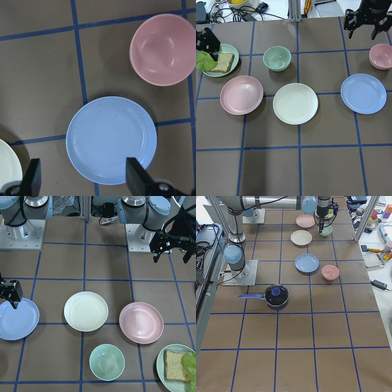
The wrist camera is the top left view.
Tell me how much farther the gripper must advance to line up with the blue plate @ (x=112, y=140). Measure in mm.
294 mm.
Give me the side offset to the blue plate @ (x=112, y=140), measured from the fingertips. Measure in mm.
Right by 92 mm.
